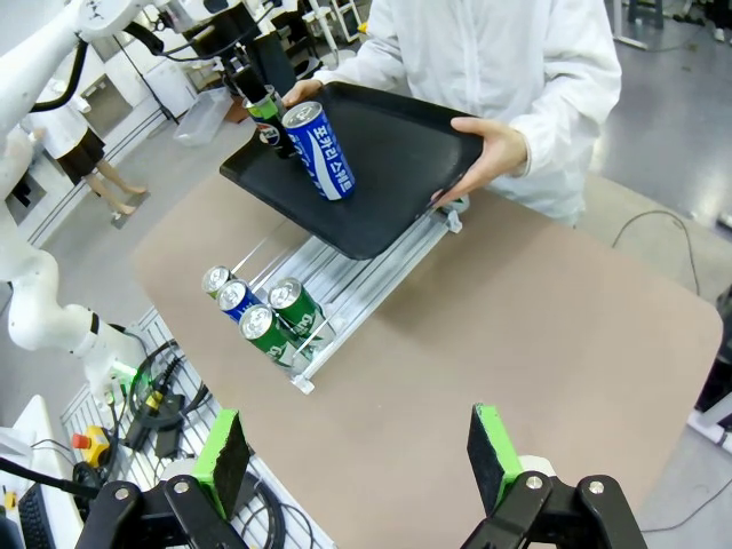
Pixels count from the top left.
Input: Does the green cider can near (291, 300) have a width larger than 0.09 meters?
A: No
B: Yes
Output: A
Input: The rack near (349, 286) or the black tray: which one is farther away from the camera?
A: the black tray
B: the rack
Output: B
